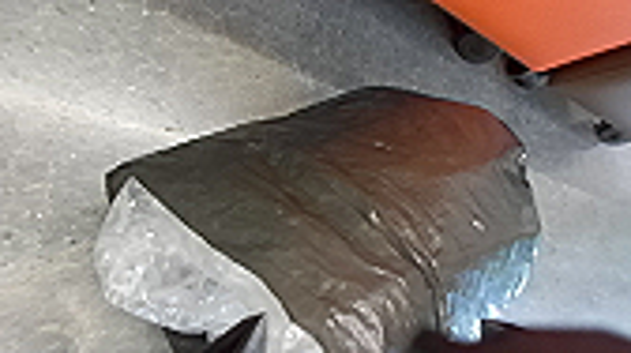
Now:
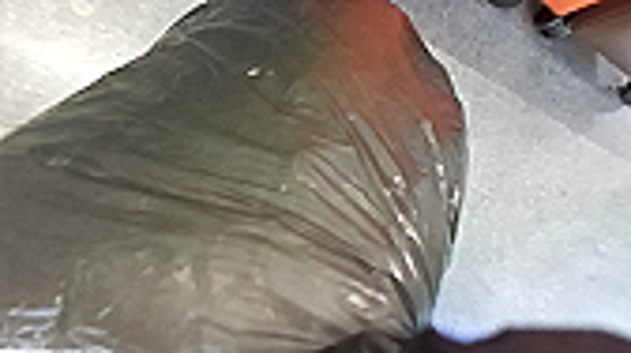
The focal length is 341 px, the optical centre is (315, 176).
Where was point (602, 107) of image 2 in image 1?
[580, 147]
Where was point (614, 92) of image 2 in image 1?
[590, 130]
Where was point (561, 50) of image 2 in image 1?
[536, 97]
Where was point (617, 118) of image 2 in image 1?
[593, 156]
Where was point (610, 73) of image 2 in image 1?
[584, 112]
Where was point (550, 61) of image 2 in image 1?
[527, 110]
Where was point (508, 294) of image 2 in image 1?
out of view
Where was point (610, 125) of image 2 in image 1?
[589, 166]
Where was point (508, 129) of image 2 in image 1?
hidden
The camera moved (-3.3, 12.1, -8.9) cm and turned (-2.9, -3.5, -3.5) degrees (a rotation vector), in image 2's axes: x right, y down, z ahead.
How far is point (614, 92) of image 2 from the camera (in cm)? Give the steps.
Match in image 1: (590, 130)
Lens distortion: small
Without the rotation = (590, 130) rotated by (2.9, 3.5, 3.5) degrees = (631, 128)
Disparity in y = 128 − 92 = 36 px
Pixels from centre = 128 − 176 = -48 px
Depth = (focal length × move down − pixels from centre × move ahead) ÷ disparity = (341 × 12.1 − (-48) × (-8.9)) ÷ 36 = (4126.1 − 427.2) ÷ 36 = 3698.9 ÷ 36 = 102.7 cm
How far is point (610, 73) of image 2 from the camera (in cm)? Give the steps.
Match in image 1: (584, 112)
Lens distortion: small
Without the rotation = (584, 112) rotated by (2.9, 3.5, 3.5) degrees = (627, 108)
Disparity in y = 108 − 73 = 35 px
Pixels from centre = 108 − 176 = -68 px
Depth = (focal length × move down − pixels from centre × move ahead) ÷ disparity = (341 × 12.1 − (-68) × (-8.9)) ÷ 35 = (4126.1 − 605.2) ÷ 35 = 3520.9 ÷ 35 = 100.6 cm
